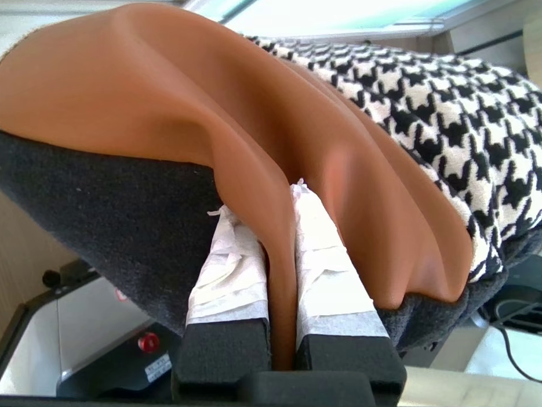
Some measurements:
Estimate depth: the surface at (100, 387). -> 50 centimeters
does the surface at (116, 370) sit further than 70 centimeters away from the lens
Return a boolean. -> false
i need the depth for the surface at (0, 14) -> 45 centimeters
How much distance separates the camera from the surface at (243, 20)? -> 82 centimeters
